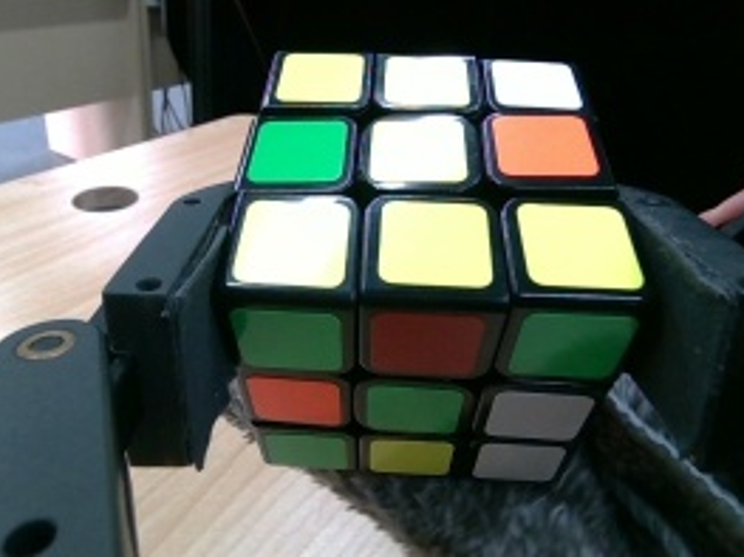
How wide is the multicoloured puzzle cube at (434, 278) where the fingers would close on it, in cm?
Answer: 5.7 cm
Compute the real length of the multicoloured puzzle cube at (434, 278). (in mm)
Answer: 85 mm
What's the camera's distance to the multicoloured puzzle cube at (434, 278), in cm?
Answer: 8.3 cm
